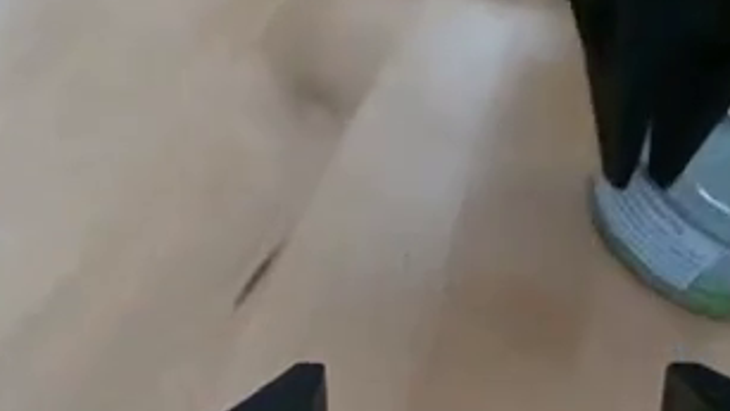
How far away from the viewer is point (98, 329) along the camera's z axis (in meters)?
0.190

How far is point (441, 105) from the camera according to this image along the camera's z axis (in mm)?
312

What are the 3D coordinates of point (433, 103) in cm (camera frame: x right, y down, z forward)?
(2.8, -4.0, 31.2)

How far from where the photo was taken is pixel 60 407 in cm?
17.2

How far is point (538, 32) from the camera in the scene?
0.392 m

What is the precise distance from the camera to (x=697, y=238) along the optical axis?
0.810 ft

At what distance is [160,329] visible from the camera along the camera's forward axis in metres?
0.195

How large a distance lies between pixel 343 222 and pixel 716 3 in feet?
0.408

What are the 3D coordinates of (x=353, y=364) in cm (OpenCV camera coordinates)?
(-0.3, 4.3, 20.4)

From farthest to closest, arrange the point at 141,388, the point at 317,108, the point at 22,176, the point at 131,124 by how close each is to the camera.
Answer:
the point at 317,108 > the point at 131,124 > the point at 22,176 > the point at 141,388

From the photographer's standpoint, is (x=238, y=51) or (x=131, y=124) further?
(x=238, y=51)

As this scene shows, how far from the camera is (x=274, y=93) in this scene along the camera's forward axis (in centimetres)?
28.3

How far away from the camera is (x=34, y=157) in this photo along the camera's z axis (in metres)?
0.226

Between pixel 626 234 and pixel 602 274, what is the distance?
17 mm

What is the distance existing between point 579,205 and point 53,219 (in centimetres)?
18.3

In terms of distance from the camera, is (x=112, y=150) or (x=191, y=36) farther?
(x=191, y=36)

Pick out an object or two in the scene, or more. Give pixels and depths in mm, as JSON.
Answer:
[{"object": "silver tin", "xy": [716, 215], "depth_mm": 254}]
